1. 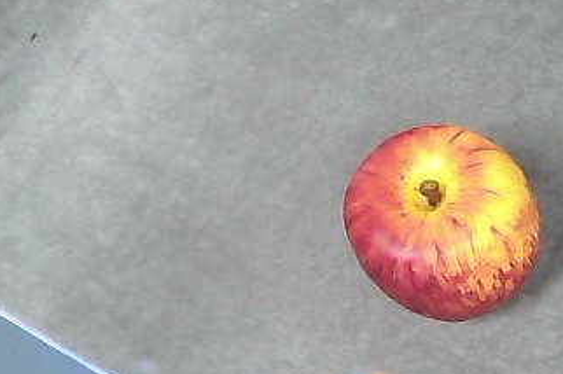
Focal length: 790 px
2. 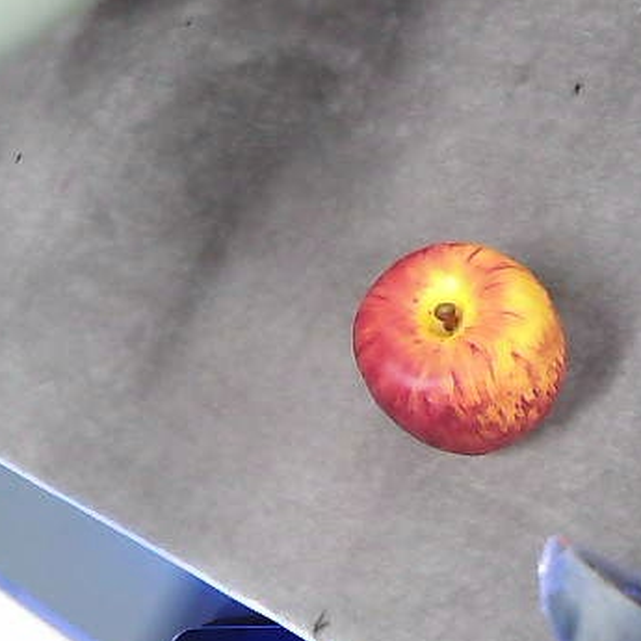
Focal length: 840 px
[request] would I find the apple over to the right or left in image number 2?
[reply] right
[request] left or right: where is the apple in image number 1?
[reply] right
